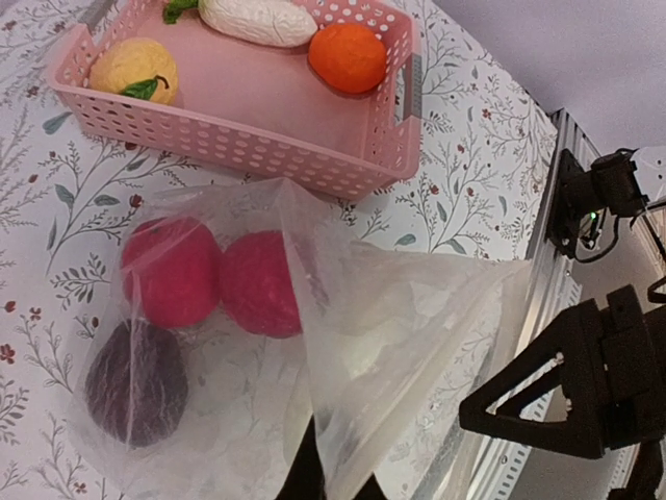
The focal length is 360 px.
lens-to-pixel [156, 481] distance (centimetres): 21.8
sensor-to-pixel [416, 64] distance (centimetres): 29.8
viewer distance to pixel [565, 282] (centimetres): 43.6
